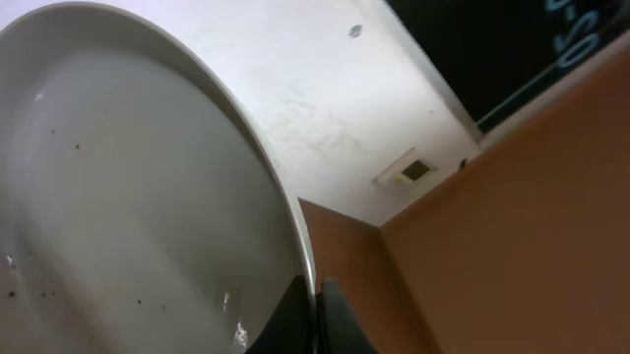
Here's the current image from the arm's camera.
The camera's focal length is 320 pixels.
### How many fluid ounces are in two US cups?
Two US cups hold 16 US fluid ounces.

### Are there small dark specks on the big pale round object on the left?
Yes, a few small dark specks can be seen on its surface.

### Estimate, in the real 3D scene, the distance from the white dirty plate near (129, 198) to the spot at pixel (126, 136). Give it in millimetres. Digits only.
26

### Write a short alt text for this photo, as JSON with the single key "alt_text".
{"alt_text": "A pale round dish with specks on it, close to the camera at a black gripper, with a white wall and brown surfaces behind."}

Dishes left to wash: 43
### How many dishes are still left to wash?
There are 43 dishes left to wash.

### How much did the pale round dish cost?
I can't tell what the dish cost from this photo.

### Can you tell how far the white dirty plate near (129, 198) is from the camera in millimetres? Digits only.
133

